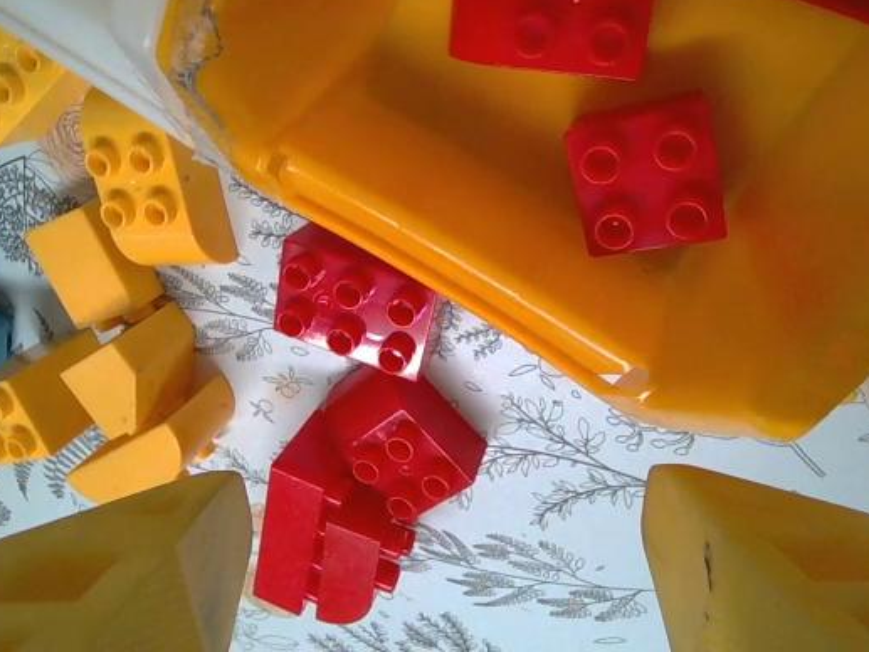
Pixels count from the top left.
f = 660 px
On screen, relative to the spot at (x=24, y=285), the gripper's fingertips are lower.
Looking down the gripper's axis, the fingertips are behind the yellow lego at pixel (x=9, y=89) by 4.9 inches.
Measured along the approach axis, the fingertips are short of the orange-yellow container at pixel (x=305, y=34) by 2.8 inches.
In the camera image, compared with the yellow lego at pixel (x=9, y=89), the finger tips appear lower.
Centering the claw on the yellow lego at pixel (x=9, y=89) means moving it 5.0 inches to the left and 1.3 inches up.
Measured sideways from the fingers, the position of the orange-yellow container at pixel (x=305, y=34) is 1.1 inches to the left.
